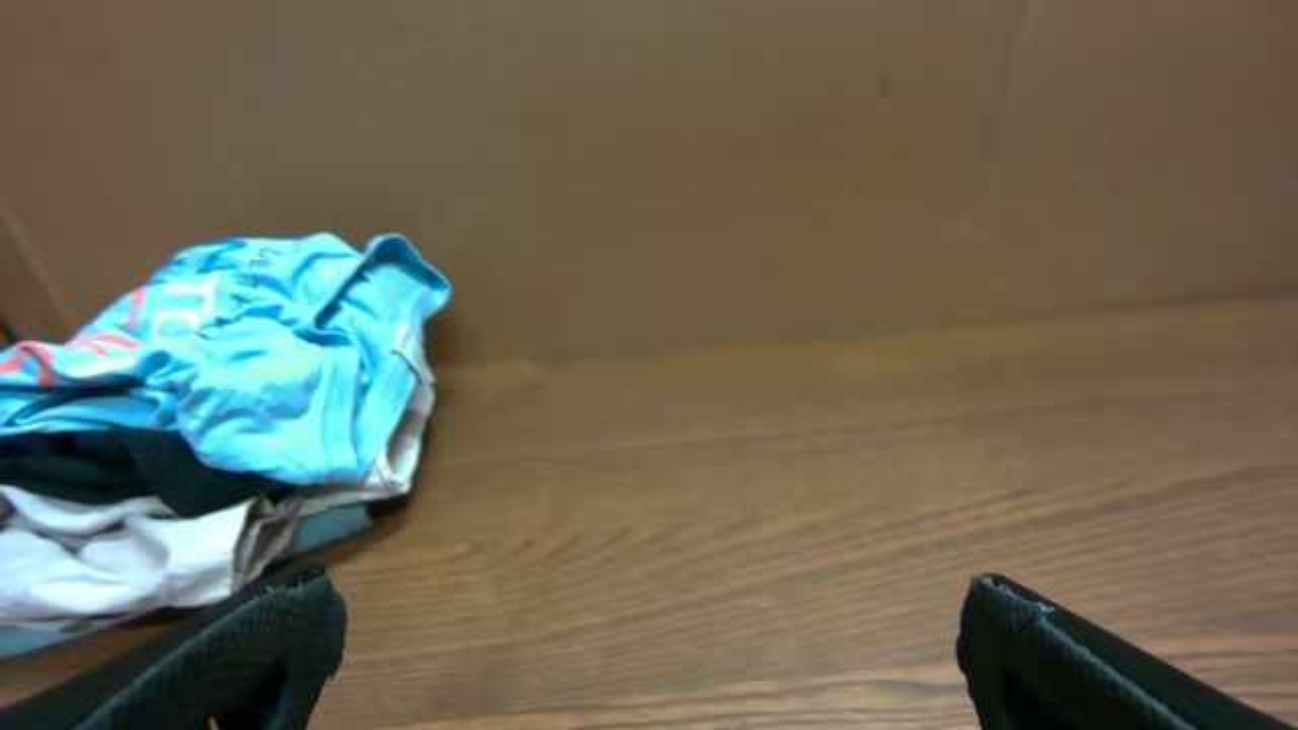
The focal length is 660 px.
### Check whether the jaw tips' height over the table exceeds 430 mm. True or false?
False

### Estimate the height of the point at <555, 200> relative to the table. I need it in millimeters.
154 mm

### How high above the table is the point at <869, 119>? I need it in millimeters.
202 mm

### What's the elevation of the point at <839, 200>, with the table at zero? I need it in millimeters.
135 mm

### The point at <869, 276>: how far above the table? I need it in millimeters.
59 mm

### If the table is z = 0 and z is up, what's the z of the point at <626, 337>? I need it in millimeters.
16 mm

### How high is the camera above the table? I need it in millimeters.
290 mm

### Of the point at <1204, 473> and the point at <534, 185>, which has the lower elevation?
The point at <1204, 473>

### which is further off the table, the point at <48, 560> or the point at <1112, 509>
The point at <48, 560>

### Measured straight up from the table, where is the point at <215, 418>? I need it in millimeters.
119 mm

